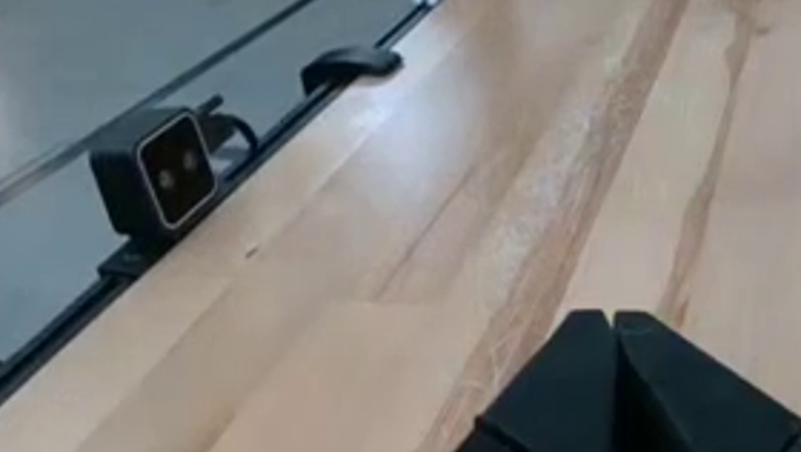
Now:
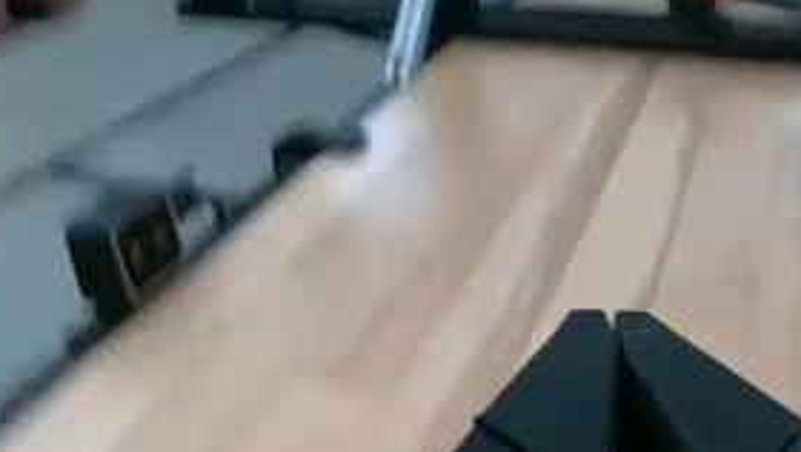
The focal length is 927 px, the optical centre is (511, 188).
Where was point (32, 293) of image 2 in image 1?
[85, 258]
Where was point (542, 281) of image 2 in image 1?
[590, 186]
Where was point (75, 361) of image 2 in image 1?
[115, 296]
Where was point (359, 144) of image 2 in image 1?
[392, 67]
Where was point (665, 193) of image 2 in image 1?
[715, 92]
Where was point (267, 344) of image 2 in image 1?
[307, 264]
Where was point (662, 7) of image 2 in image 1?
out of view
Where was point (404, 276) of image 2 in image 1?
[446, 189]
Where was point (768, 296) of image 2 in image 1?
out of view
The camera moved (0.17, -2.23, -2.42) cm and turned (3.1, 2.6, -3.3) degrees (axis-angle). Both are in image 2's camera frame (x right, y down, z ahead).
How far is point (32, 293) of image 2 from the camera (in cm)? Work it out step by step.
Same point in image 1: (85, 258)
Lens distortion: small
Without the rotation = (85, 258) rotated by (-3.1, -2.6, 3.3) degrees = (26, 284)
Parallax in y = 284 − 293 = -9 px, too small to triangulate
Depth by eye ≈ 183.2 cm
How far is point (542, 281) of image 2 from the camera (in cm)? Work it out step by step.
Same point in image 1: (590, 186)
Lens distortion: small
Without the rotation = (590, 186) rotated by (-3.1, -2.6, 3.3) degrees = (546, 239)
Parallax in y = 239 − 281 = -42 px
Pixels from centre = 239 − 188 = 51 px
Depth = (focal length × move down − pixels from centre × move ahead) / parallax = (927 × (-2.23) − 51 × (-2.42)) / (-42) = (-2067.21 − (-123.42)) / (-42) = -1943.79 / (-42) = 46.3 cm
